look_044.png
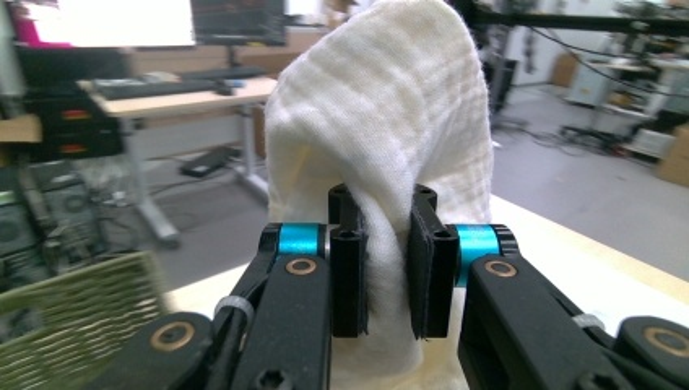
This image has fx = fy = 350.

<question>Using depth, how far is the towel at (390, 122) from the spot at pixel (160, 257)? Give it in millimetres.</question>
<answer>1666</answer>
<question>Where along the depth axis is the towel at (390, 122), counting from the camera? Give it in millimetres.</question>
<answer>98</answer>
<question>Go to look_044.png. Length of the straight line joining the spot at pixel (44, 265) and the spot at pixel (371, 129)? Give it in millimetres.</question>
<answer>1680</answer>
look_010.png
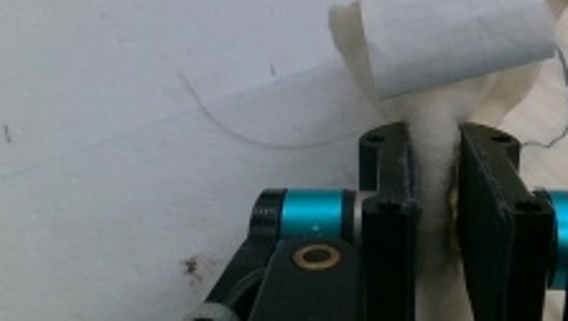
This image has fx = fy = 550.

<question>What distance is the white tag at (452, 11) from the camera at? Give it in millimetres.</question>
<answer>94</answer>
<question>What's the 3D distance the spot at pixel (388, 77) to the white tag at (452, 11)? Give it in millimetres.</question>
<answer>16</answer>
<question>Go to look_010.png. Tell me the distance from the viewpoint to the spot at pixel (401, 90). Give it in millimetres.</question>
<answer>101</answer>
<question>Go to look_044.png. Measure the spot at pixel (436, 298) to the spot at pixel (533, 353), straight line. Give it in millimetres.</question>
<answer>31</answer>
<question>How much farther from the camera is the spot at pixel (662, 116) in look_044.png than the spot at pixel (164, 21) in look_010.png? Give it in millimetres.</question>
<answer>2718</answer>
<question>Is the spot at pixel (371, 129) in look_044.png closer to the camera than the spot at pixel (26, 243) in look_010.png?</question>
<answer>Yes.</answer>
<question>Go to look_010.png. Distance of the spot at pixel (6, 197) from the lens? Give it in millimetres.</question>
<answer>135</answer>
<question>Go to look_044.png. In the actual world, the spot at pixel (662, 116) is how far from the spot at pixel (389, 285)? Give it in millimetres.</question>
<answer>3877</answer>
